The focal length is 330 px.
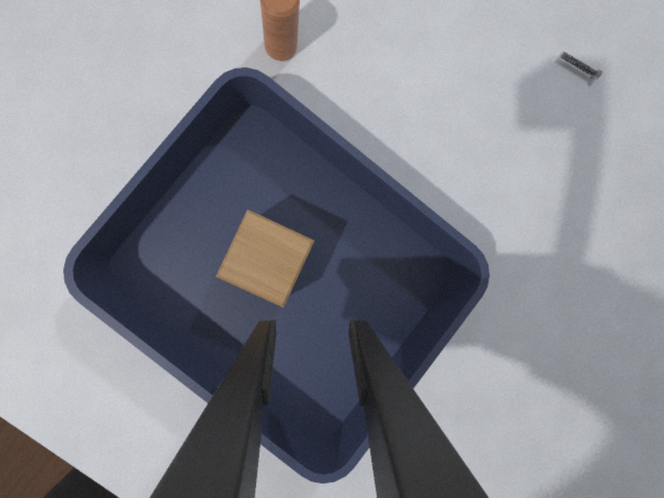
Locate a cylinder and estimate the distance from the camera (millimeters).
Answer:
[280,27], 176 millimeters

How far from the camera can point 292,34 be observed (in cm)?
18.6

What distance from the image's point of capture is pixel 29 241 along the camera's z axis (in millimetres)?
182

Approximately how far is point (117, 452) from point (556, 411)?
0.28 metres

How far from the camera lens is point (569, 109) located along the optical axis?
236 mm

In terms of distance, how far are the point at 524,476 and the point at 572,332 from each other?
98mm

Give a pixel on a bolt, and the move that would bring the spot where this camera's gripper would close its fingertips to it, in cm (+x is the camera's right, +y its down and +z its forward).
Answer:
[581, 65], offset (17.3, -15.4, 9.7)

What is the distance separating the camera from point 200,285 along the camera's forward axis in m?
0.19

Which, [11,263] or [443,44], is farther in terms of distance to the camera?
[443,44]

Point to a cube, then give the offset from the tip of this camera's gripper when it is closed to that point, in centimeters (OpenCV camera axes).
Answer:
(265, 258), offset (-2.6, -2.8, 2.6)

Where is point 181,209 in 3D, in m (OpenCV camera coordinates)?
(-0.093, -0.025, 0.193)

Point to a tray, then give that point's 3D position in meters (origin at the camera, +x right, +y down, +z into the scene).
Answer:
[341, 278], at (0.005, 0.018, 0.206)

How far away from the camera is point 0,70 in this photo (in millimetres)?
182

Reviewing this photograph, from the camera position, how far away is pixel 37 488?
927 millimetres

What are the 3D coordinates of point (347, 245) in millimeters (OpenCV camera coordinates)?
(8, -2, 207)

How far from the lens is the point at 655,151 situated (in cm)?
24.4

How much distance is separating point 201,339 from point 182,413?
0.154 feet

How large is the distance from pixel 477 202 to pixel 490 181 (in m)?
0.02

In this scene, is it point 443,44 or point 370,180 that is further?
point 443,44

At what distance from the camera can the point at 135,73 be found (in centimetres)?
19.4

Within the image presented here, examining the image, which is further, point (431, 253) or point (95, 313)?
point (431, 253)
